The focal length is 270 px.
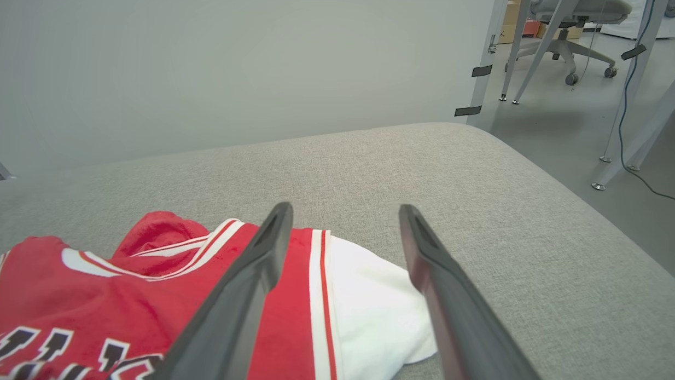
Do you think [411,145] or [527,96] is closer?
[411,145]

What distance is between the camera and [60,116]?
562 mm

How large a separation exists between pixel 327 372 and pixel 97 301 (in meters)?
0.14

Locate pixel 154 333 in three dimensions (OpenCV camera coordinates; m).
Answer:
(-0.101, 0.079, 0.144)

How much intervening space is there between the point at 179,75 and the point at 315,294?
560mm

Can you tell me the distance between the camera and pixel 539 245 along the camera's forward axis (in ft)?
0.77

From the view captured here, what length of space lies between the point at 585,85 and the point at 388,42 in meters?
1.78

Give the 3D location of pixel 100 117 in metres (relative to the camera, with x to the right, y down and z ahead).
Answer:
(-0.527, -0.160, 0.573)

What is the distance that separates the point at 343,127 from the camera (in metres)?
0.64

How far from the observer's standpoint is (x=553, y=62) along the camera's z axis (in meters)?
1.88

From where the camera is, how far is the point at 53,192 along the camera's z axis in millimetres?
333

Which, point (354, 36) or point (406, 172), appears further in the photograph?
point (354, 36)

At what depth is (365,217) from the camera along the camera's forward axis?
0.26m

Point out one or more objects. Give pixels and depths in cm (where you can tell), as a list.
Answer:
- plain pale wall (233, 62): 53.2 cm
- wheeled office chair (583, 6): 139.9 cm
- bare grey floor (556, 132): 117.4 cm
- cable (624, 107)

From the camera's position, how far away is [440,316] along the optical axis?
0.225 ft

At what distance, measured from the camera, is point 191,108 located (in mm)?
579

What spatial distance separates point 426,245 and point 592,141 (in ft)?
4.80

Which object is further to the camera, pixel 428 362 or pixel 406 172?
pixel 406 172
